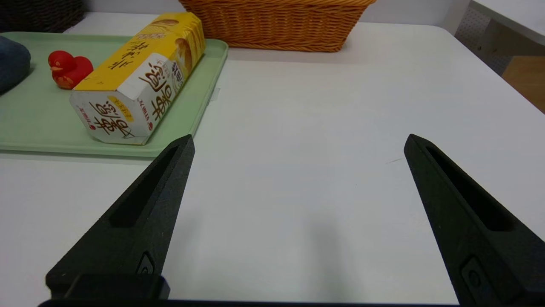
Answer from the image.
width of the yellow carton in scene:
7.5 cm
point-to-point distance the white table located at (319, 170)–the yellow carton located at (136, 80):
18.4 cm
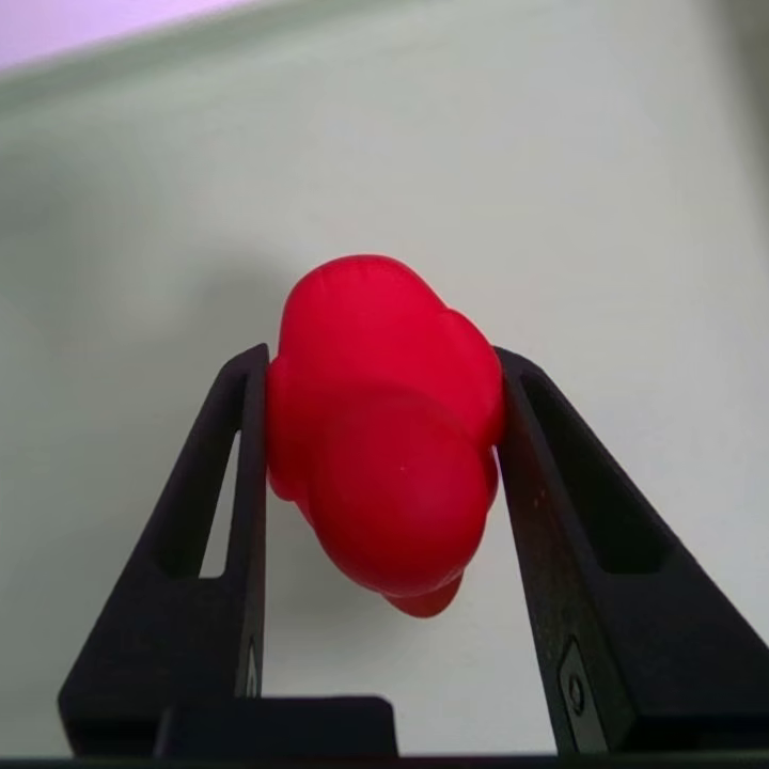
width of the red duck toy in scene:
4.2 cm
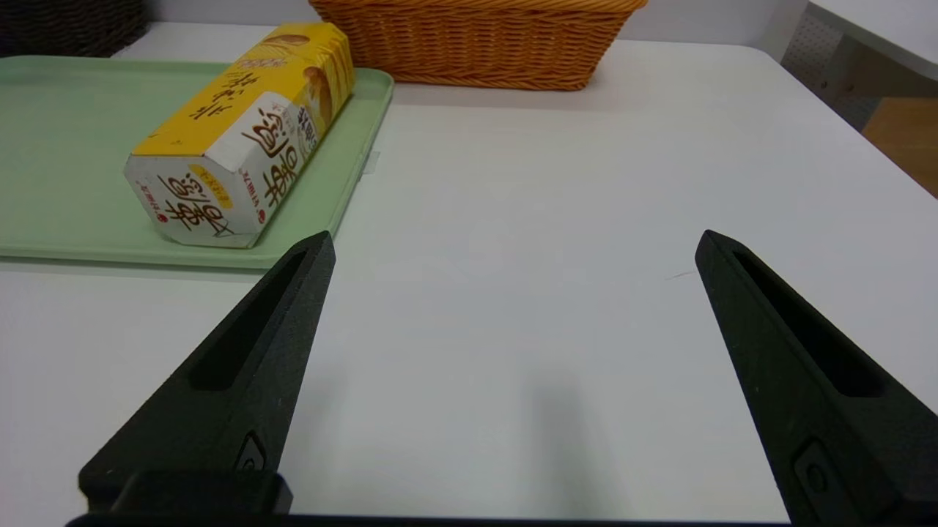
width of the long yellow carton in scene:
7.6 cm
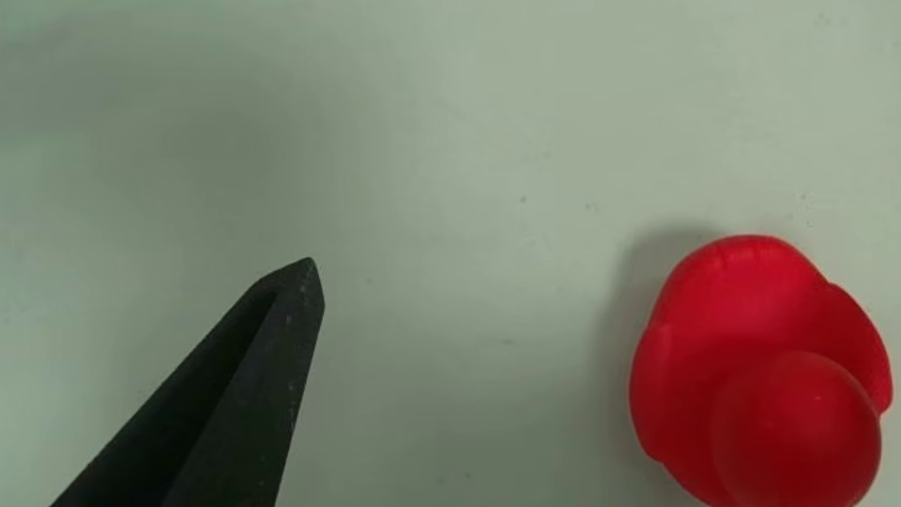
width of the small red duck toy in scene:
4.3 cm
